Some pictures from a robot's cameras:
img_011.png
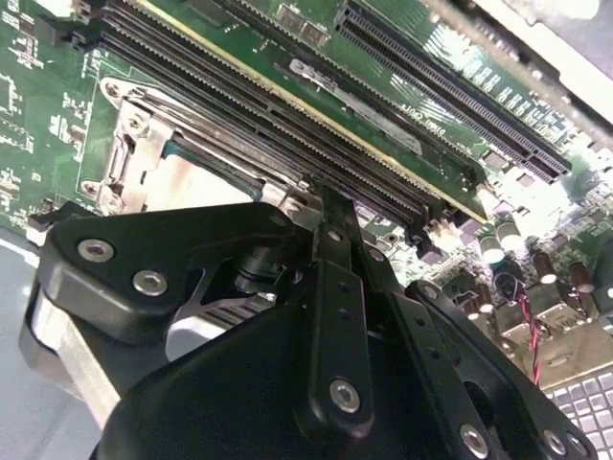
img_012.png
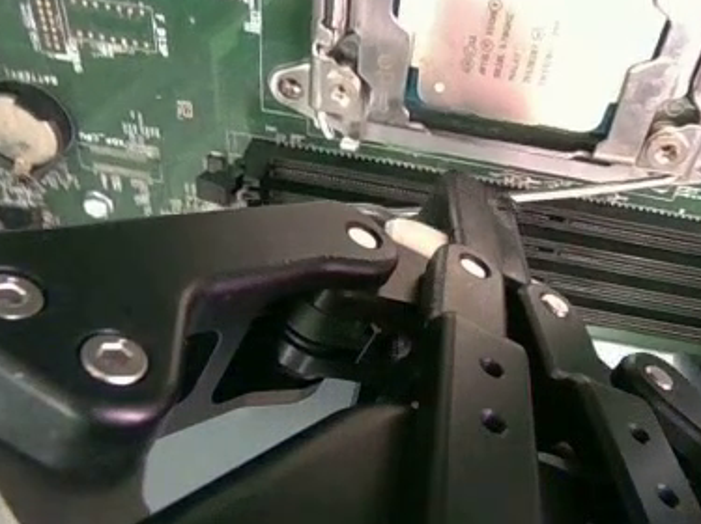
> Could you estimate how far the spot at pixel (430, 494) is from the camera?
around 0.069 m
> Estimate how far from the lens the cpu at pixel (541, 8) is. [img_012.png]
around 0.135 m
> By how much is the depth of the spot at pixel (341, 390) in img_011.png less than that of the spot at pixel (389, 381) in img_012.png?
0.043 m
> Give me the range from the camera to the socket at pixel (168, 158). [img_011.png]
around 0.152 m
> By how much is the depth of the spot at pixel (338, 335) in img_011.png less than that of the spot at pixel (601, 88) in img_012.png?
0.069 m
